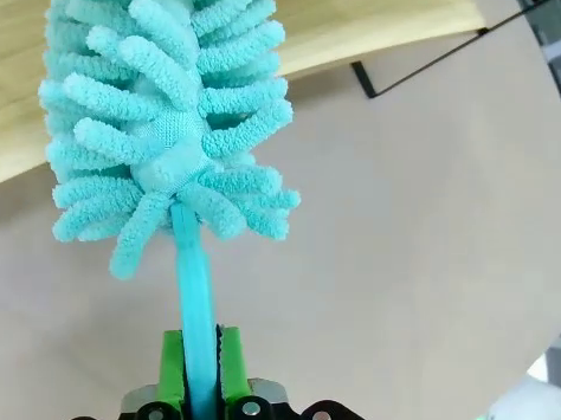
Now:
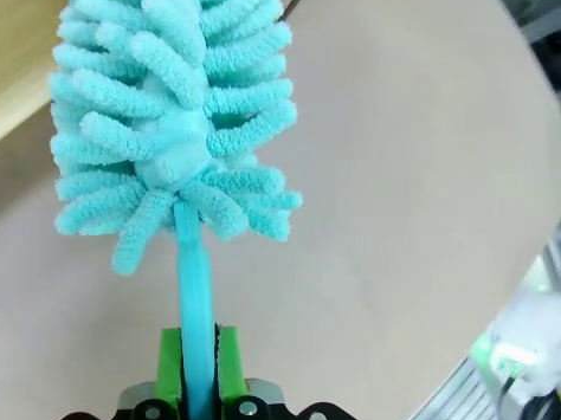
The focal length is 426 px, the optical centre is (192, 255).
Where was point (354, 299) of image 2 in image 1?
[398, 346]
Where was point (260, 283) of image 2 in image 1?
[327, 310]
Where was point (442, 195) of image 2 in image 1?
[485, 272]
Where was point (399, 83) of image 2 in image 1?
[471, 163]
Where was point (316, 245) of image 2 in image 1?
[379, 288]
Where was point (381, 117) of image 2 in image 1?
[452, 189]
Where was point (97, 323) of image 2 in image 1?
[173, 310]
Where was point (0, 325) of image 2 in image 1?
[74, 288]
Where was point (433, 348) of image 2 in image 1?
[450, 408]
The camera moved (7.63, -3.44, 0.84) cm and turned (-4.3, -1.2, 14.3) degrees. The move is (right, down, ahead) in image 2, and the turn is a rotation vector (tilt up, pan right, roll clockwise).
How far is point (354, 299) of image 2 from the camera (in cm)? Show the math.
Same point in image 1: (398, 346)
Lens distortion: too large to triangulate
Depth by eye ≈ 38.2 cm
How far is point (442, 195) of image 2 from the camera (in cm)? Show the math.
Same point in image 1: (485, 272)
Lens distortion: too large to triangulate
Depth by eye ≈ 40.6 cm
